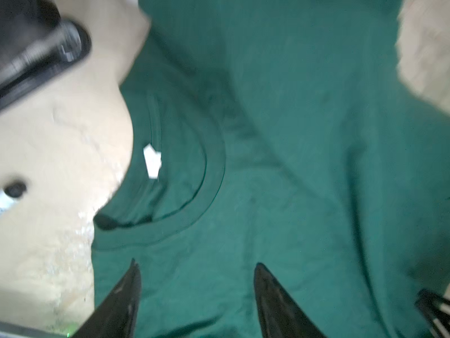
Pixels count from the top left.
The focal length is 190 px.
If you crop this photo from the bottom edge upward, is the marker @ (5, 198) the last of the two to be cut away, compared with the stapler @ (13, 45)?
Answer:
No.
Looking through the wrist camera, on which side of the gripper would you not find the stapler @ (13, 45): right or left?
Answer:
Right.
